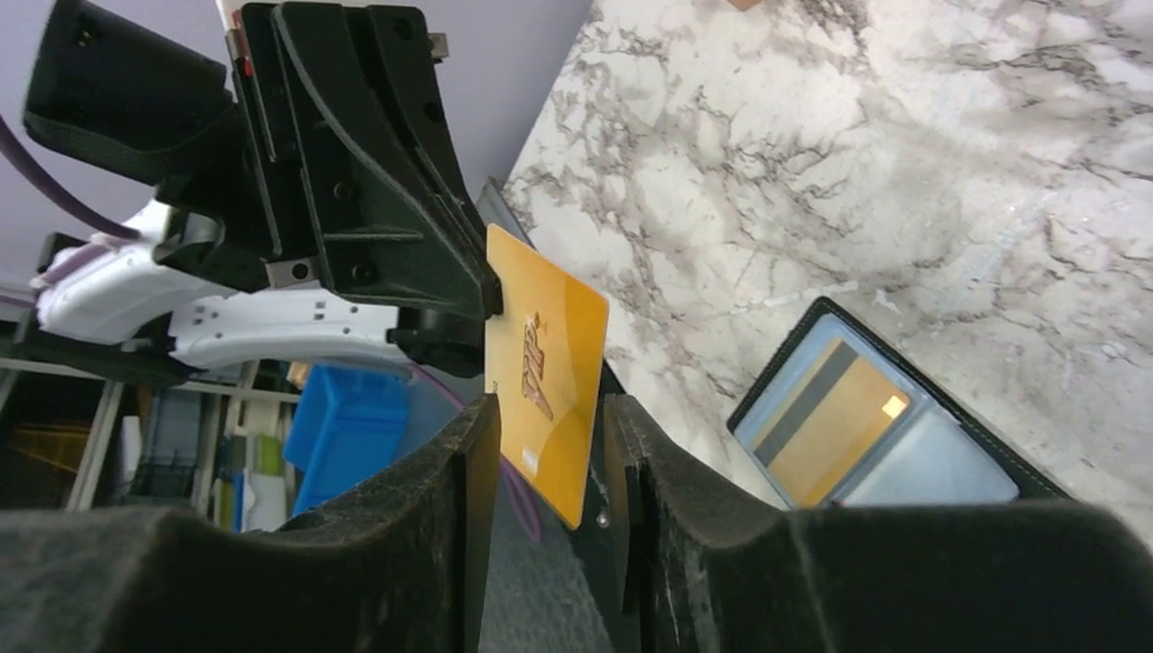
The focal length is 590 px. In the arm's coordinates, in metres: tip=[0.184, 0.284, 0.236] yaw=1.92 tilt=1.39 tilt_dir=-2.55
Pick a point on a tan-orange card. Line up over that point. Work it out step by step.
Tan-orange card: at (545, 333)
Where the gripper would land: (939, 473)
Error right in the picture ≈ -0.009 m
Error up in the picture ≈ 0.022 m
Picture right, in the arm's axes = (cos(yaw), sin(yaw)) = (cos(1.92), sin(1.92)) = (-0.342, 0.940)
Picture up, in the arm's axes = (-sin(yaw), cos(yaw)) = (-0.940, -0.342)
Move = error right × picture right + error up × picture up = -0.009 × (-0.342, 0.940) + 0.022 × (-0.940, -0.342) = (-0.018, -0.016) m
Goal = tip + move = (0.184, 0.284) + (-0.018, -0.016) = (0.166, 0.268) m
Distance to move = √((-0.018)² + (-0.016)²) = 0.024 m
Lined up already (within 0.02 m)? 0.024 ≥ 0.02, so no
